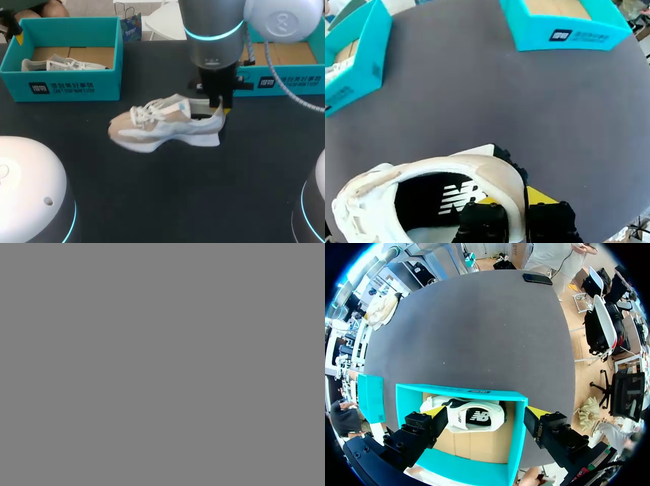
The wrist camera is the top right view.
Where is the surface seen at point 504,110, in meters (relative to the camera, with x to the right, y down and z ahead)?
(0.039, -0.025, 0.374)

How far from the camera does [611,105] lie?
1.234 feet

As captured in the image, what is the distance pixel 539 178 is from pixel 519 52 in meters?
0.335

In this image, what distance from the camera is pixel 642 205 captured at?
11.97 inches

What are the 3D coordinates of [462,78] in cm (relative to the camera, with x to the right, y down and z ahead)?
(-6.5, -11.0, 39.0)

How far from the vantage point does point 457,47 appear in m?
0.407

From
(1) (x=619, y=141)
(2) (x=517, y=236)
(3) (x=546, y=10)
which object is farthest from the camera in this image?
(3) (x=546, y=10)

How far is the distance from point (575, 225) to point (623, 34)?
604 millimetres

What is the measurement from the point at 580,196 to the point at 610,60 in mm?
475

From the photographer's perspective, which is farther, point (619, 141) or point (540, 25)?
point (619, 141)

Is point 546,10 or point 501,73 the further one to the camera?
point 546,10

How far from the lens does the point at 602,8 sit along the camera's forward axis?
360 millimetres

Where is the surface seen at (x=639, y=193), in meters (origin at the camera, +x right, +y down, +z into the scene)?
(0.520, 0.256, 0.316)

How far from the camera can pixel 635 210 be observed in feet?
0.999

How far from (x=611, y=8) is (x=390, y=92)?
760mm

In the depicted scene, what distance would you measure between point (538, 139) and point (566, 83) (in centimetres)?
18.0

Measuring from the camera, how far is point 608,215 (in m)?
0.312

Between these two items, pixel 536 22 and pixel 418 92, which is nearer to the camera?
pixel 536 22

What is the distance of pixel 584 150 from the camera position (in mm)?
354

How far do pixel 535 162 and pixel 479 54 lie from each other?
31.3 centimetres

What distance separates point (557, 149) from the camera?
1.168 feet

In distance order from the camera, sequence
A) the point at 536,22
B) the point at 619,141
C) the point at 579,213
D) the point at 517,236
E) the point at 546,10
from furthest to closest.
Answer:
the point at 546,10 > the point at 619,141 > the point at 579,213 > the point at 536,22 > the point at 517,236

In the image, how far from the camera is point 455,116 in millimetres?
372
